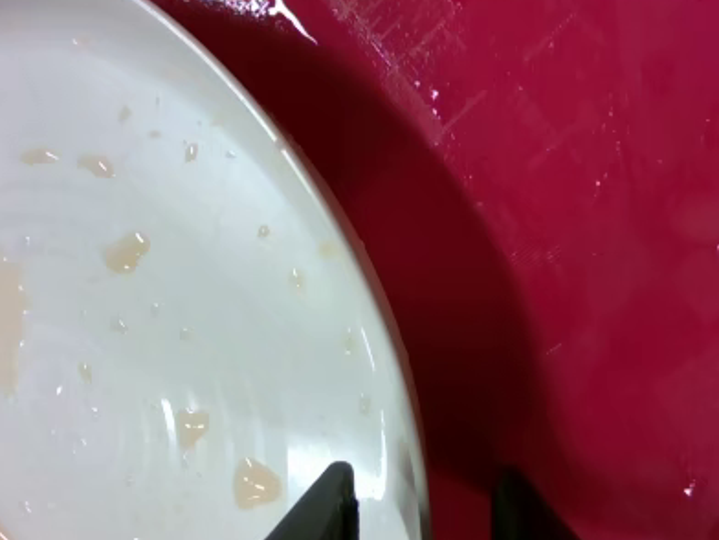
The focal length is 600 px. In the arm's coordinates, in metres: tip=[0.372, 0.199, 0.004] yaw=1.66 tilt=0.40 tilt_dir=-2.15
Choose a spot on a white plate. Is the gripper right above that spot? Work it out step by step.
White plate: at (11, 59)
Where the gripper would land: (437, 467)
Gap right in the image: about -0.086 m
Gap up in the image: about 0.071 m
Image right, in the arm's axes = (cos(yaw), sin(yaw)) = (cos(1.66), sin(1.66)) = (-0.089, 0.996)
Image up, in the arm's axes = (-sin(yaw), cos(yaw)) = (-0.996, -0.089)
Move = gap right * image right + gap up * image up = -0.086 * (-0.089, 0.996) + 0.071 * (-0.996, -0.089) = (-0.063, -0.092) m
Goal = tip + move = (0.372, 0.199) + (-0.063, -0.092) = (0.309, 0.107) m
Length of the move = sqrt((-0.063)^2 + (-0.092)^2) = 0.112 m
Lined up (within 0.02 m)? 0.112 >= 0.02, so no
